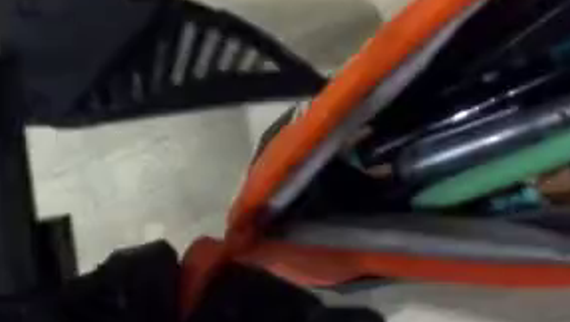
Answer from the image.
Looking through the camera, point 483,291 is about 29.6 cm away.
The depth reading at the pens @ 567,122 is 23.7 cm.
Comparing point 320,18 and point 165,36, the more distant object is point 320,18.
